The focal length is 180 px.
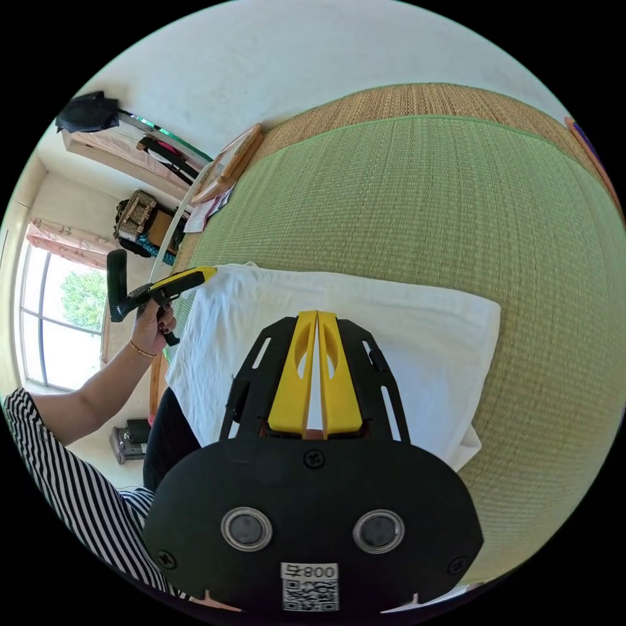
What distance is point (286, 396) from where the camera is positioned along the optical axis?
0.225ft

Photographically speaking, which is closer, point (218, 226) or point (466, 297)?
point (466, 297)

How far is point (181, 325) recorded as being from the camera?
1.673ft

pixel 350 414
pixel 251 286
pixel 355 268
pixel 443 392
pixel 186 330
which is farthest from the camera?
pixel 186 330

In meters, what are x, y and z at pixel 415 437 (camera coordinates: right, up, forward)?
(0.096, -0.113, 0.137)

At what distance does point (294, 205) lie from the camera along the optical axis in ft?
1.031

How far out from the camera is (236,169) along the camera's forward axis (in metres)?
0.521

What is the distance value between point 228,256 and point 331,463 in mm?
479

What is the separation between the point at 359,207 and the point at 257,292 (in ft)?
0.696

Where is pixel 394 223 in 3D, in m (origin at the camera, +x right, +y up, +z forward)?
(0.100, 0.119, 0.201)

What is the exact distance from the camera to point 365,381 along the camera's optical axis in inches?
2.92

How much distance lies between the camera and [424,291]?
0.166m

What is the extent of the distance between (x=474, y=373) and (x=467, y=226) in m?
0.160

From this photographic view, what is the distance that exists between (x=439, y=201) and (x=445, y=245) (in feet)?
0.221

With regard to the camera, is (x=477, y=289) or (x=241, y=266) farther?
(x=241, y=266)

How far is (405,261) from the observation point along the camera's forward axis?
0.187 metres

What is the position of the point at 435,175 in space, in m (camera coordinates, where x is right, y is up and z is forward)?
(0.168, 0.199, 0.174)

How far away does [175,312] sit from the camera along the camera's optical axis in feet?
1.897

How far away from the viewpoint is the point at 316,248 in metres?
0.262

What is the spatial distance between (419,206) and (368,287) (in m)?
0.132

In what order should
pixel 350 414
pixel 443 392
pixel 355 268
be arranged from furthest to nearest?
pixel 355 268 > pixel 443 392 > pixel 350 414

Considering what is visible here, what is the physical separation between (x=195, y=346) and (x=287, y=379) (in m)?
0.432

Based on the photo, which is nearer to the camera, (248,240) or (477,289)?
(477,289)
